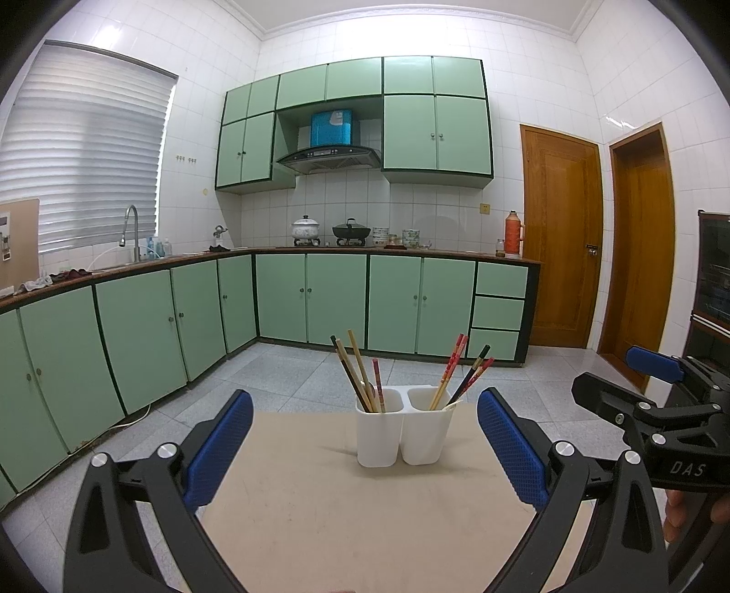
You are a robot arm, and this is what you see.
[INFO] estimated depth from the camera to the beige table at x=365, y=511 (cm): 32
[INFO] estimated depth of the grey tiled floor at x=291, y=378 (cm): 169
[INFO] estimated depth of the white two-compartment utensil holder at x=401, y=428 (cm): 39
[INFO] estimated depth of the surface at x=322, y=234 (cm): 246
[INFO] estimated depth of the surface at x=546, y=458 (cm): 7
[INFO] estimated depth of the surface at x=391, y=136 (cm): 171
